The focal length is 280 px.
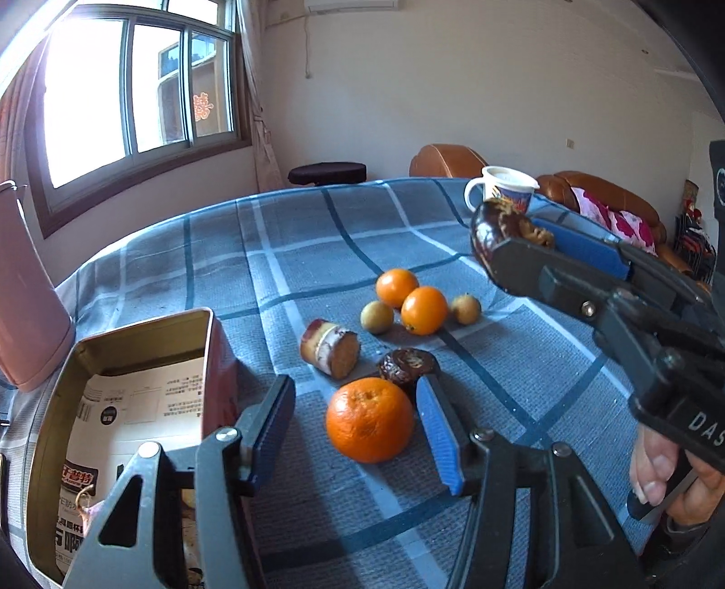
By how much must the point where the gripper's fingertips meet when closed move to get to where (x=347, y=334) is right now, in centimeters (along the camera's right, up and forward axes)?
(-0.4, 1.9, 4.9)

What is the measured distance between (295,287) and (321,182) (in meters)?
1.838

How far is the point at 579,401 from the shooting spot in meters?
0.149

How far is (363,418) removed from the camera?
0.395ft

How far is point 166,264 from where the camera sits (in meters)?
0.290

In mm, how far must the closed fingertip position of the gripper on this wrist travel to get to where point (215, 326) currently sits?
98

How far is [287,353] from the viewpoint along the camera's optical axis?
20.4 cm

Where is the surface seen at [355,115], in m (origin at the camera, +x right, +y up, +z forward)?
(0.005, 1.660, 1.947)

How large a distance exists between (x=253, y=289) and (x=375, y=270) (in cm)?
13.3

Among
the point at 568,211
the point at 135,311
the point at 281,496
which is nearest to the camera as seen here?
the point at 281,496

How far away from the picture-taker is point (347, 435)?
12.0 cm

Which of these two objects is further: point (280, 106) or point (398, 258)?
point (280, 106)

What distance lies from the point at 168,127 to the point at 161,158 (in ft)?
0.891

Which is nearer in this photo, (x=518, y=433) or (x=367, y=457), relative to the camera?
(x=367, y=457)

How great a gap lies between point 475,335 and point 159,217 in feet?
4.923

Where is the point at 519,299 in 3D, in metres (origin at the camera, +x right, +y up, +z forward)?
(0.166, 0.010, 0.244)

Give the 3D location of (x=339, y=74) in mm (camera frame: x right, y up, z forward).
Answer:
(-129, 1990, 1715)

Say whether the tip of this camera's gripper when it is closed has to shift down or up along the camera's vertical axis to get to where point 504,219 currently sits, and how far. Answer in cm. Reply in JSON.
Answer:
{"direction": "up", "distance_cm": 7.0}

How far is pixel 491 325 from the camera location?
22.4 centimetres

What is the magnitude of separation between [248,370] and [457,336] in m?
0.166

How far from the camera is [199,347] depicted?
19.2cm

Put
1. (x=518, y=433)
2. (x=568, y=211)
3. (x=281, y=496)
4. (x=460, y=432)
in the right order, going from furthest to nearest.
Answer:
(x=568, y=211) > (x=518, y=433) > (x=281, y=496) > (x=460, y=432)

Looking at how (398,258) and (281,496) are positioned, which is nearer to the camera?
(281,496)

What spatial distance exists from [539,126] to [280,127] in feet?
7.877

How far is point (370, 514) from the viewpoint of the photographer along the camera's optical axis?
11.1cm

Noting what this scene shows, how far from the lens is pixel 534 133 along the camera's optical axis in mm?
1765

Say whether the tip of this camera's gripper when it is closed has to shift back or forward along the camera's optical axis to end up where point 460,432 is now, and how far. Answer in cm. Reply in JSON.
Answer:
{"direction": "back", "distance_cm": 5.4}
